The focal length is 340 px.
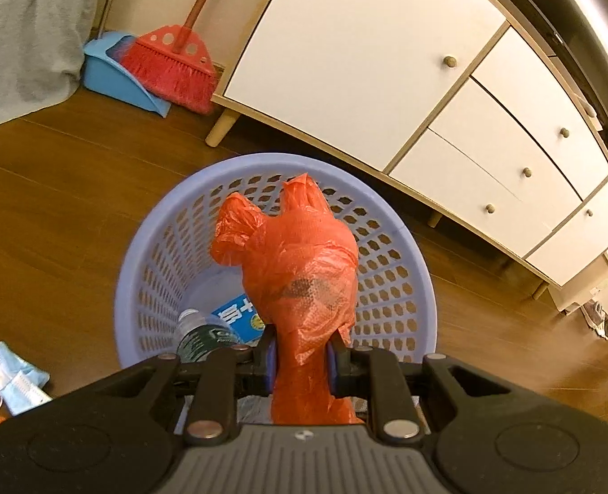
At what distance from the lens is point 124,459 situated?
0.150 ft

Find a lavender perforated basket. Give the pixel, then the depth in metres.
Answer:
[406, 254], 0.272 metres

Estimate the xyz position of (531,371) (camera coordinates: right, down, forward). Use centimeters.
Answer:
(71.4, 38.6, 82.1)

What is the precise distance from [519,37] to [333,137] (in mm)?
449

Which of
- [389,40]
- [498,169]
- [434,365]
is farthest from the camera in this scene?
[498,169]

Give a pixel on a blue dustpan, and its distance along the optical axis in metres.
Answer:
(105, 70), 0.567 metres

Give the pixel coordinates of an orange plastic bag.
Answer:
(298, 254)

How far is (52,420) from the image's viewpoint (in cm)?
5.0

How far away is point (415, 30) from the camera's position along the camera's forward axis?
1.565 ft

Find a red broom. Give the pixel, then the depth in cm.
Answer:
[168, 65], 66.6 cm

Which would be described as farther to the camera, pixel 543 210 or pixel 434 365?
pixel 543 210

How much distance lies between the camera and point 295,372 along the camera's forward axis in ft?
0.394

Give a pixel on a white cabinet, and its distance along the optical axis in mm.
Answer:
[357,65], 534 mm

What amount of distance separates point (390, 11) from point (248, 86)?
0.959ft

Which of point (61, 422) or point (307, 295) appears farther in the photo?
point (307, 295)

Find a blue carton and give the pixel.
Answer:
(240,319)

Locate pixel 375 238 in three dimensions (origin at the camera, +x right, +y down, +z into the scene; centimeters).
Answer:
(6.2, -0.8, 28.7)

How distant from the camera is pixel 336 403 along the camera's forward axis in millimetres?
120

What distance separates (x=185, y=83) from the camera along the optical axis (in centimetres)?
68.8

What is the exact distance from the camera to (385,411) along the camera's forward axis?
0.066m

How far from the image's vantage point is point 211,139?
0.677m

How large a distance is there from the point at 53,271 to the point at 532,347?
1.275 m

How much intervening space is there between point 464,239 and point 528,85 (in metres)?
0.621
